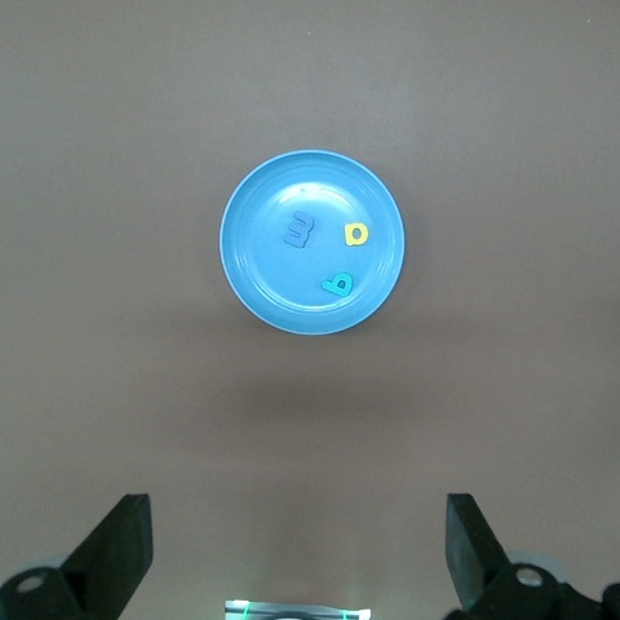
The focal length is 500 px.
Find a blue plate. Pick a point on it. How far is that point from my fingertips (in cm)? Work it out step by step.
Where the fingertips would meet: at (300, 504), depth ≈ 16.4 cm
Blue plate: at (256, 278), depth ≈ 55.8 cm
Forward = object depth - fingertip depth = 55.8 - 16.4 = 39.4 cm
Right of the fingertips ≈ -7.4 cm
Down from the fingertips ≈ -10.4 cm
Straight-line distance = √(forward² + right² + down²) = √(39.4² + (-7.4)² + (-10.4)²) = 41.4 cm
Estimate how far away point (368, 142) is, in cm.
53.7
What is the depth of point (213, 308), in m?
0.576
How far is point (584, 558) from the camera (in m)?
0.642
